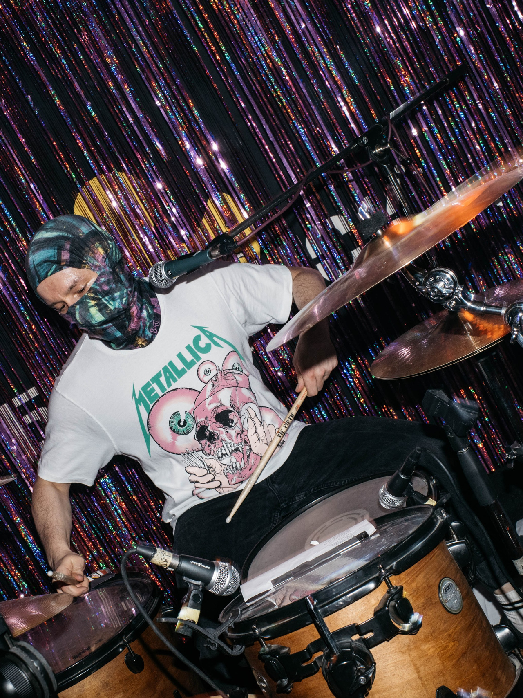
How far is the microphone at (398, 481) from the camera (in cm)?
130.0
